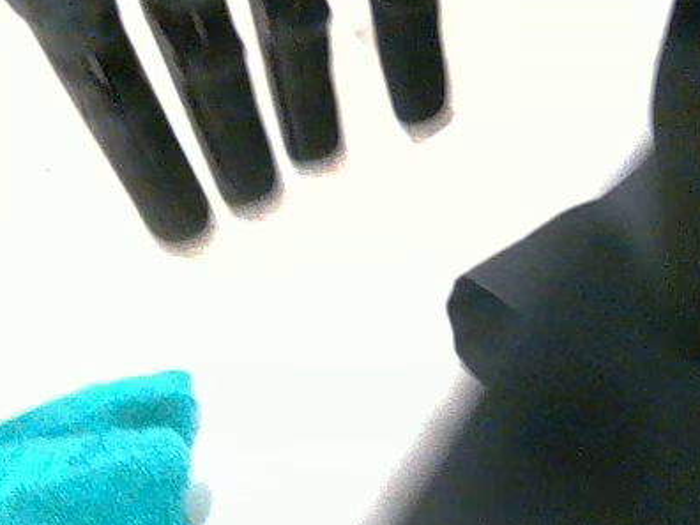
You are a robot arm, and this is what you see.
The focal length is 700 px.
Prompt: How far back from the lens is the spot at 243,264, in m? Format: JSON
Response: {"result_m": 0.666}

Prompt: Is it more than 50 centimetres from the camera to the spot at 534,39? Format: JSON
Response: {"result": true}

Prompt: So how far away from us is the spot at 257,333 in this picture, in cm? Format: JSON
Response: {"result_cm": 49.5}

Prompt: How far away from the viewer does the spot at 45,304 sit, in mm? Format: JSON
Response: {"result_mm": 632}

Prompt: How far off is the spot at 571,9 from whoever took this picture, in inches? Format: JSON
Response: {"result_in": 27.4}

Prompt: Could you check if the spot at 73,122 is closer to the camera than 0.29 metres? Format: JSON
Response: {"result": false}

